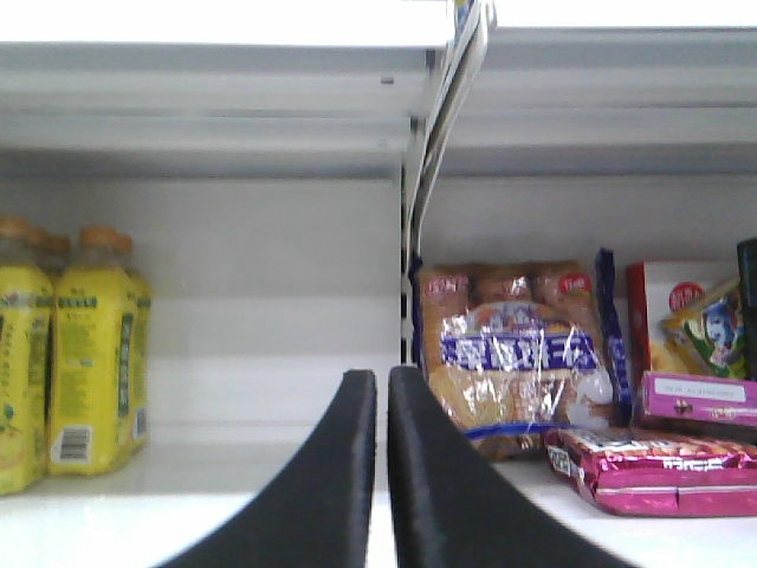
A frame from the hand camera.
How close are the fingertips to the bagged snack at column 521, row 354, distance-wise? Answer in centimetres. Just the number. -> 43.6
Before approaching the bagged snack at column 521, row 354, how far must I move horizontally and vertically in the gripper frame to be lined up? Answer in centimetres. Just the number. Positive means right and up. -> [13.4, -19.5]
